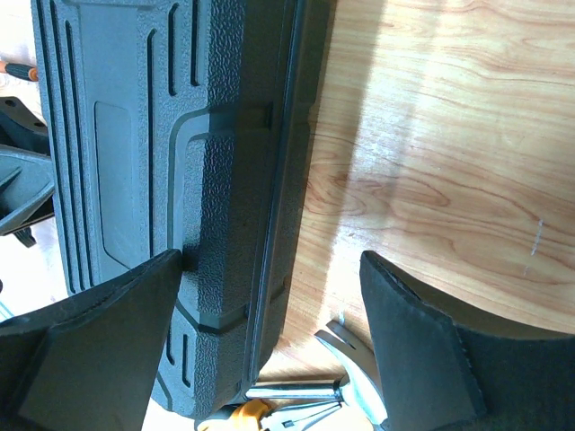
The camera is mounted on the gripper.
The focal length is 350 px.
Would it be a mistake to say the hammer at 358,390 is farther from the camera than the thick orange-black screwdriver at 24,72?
yes
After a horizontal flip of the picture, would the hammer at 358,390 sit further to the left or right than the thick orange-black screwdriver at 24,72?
left
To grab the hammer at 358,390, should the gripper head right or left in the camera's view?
right
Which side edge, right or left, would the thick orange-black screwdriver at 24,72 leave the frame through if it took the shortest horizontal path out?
left
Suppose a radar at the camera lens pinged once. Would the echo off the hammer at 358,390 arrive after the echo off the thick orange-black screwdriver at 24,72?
no
